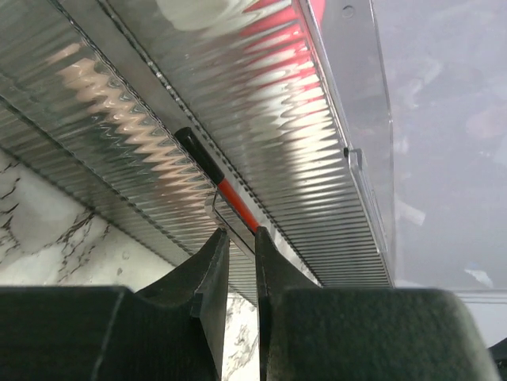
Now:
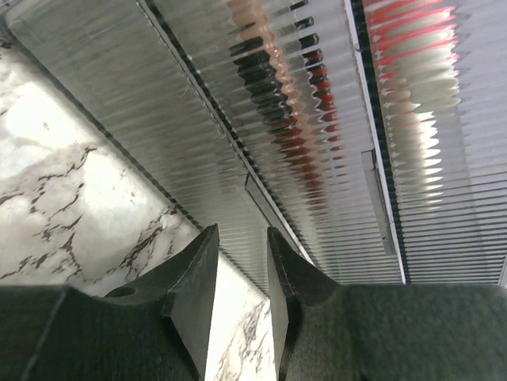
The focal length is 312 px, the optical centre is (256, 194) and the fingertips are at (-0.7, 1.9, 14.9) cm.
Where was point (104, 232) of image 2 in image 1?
[41, 216]
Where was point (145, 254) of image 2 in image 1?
[81, 233]
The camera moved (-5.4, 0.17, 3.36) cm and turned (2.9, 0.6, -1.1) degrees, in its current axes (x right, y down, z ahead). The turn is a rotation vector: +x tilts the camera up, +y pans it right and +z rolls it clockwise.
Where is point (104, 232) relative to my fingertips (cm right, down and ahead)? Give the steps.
In image 1: (41, 216)
Lens distortion: small
With the camera's turn undone = (41, 216) rotated by (-2.9, -0.6, 1.1) degrees = (35, 228)
Shift in x = 35 − 104 = -69 px
Pixels from centre = 35 − 256 = -221 px
Depth = (focal length × move right − pixels from centre × move ahead) ÷ shift = (312 × (-5.4) − (-221) × 3.36) ÷ (-69) = (-1684.8 − (-742.56)) ÷ (-69) = -942.24 ÷ (-69) = 13.7 cm
Right of the camera = (x − centre x) × depth ÷ focal length = (104 − 256) × 13.7 ÷ 312 = -6.7 cm
Down from the camera = (y − centre y) × depth ÷ focal length = (232 − 194) × 13.7 ÷ 312 = 1.7 cm
Offset = (right, down, depth) − fingertips = (-6.7, 1.7, 13.7) − (-0.7, 1.9, 14.9) = (-6.0, -0.2, -1.2) cm
If I closed now, would that point be between the fingertips? no
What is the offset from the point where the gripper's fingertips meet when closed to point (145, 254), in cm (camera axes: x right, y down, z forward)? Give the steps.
In image 1: (81, 233)
Lens distortion: small
With the camera's turn undone = (81, 233) rotated by (-2.9, -0.6, 1.1) degrees = (74, 246)
Shift in x = 74 − 145 = -71 px
Pixels from centre = 74 − 256 = -182 px
Depth = (focal length × move right − pixels from centre × move ahead) ÷ shift = (312 × (-5.4) − (-182) × 3.36) ÷ (-71) = (-1684.8 − (-611.52)) ÷ (-71) = -1073.28 ÷ (-71) = 15.1 cm
Right of the camera = (x − centre x) × depth ÷ focal length = (145 − 256) × 15.1 ÷ 312 = -5.4 cm
Down from the camera = (y − centre y) × depth ÷ focal length = (254 − 194) × 15.1 ÷ 312 = 2.9 cm
Offset = (right, down, depth) − fingertips = (-5.4, 2.9, 15.1) − (-0.7, 1.9, 14.9) = (-4.7, 1.0, 0.2) cm
If I closed now, would that point be between the fingertips? maybe
